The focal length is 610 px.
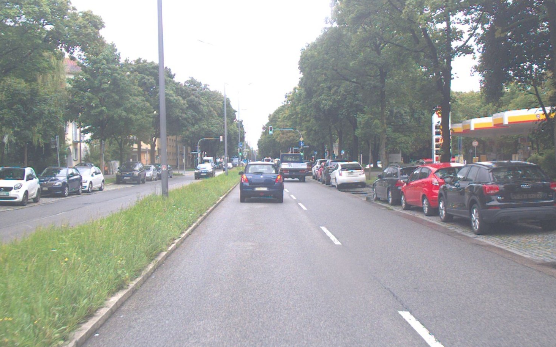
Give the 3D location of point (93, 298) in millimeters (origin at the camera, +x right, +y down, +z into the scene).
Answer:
(-1699, 1096, 5641)

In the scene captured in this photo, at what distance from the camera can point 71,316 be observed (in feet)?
16.5

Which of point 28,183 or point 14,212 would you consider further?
point 28,183

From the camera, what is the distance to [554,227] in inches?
526

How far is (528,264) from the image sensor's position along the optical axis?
951cm

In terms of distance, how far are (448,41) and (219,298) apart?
21.4 meters

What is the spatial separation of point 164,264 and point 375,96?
29.3 metres

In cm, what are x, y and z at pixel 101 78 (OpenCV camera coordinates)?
(-1373, -706, 4753)

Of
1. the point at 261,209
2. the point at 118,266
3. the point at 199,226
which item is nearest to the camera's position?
the point at 118,266

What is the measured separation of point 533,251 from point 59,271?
8.44m

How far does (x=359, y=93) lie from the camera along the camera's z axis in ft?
144

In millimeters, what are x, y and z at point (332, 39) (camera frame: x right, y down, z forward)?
(3174, -7378, 35304)

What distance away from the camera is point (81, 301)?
17.9 ft

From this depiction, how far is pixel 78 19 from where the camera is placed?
93.6ft

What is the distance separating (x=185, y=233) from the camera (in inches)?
479

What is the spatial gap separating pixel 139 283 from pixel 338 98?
37951mm

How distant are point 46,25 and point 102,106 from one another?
26359 millimetres

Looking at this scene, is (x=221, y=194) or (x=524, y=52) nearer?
(x=221, y=194)

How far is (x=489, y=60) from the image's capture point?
28.0 m

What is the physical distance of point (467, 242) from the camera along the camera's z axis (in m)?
12.2

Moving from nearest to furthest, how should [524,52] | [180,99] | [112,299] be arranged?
[112,299] < [524,52] < [180,99]

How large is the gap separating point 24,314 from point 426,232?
10.6 m

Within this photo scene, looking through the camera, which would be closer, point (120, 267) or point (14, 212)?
point (120, 267)
